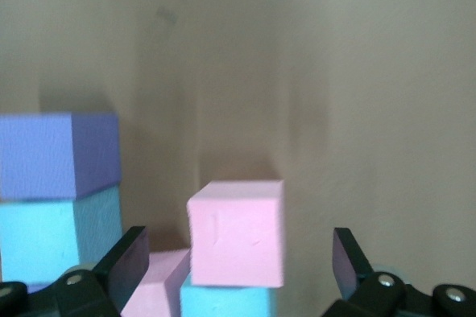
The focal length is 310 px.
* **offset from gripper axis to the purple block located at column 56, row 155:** 13.1 cm left, 3.8 cm up.
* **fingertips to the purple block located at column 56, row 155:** 14.7 cm.
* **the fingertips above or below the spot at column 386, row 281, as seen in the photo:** Above.
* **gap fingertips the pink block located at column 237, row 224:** 3.7 cm.
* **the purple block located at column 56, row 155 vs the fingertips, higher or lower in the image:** Higher.
